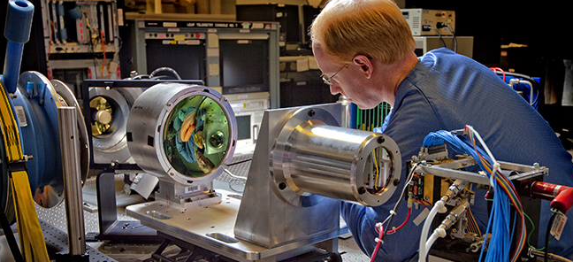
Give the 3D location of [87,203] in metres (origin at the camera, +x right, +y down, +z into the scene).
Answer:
(-1.06, 0.38, 2.69)

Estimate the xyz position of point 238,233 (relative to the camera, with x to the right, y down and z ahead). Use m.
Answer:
(-0.12, 0.25, 1.22)

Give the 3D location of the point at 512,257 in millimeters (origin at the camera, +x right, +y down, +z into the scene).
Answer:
(362, 202, 814)

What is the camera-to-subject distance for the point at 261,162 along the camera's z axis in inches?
45.6

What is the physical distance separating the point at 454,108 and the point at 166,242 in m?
0.96

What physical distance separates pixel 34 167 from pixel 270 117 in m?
1.05

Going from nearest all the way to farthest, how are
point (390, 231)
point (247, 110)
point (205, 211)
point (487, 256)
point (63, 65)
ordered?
point (487, 256) < point (390, 231) < point (205, 211) < point (63, 65) < point (247, 110)

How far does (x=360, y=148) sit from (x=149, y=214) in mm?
697

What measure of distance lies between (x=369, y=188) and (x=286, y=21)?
3.90 metres

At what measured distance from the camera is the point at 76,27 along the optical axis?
3785 millimetres

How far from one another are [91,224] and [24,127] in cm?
83

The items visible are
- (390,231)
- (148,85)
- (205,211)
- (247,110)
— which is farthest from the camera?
(247,110)

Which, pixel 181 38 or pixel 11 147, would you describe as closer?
pixel 11 147

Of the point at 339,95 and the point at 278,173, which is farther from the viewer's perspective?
the point at 339,95

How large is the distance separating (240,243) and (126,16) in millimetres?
3254

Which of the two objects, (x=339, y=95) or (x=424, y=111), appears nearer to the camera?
(x=424, y=111)

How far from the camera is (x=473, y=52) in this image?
4.56 meters

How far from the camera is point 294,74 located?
16.6ft

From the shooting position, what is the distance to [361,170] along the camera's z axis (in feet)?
3.38

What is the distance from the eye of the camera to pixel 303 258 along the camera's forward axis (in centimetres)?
128

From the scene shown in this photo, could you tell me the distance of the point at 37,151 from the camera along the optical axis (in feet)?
5.82

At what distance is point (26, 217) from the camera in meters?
1.52

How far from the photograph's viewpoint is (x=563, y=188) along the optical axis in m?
0.77
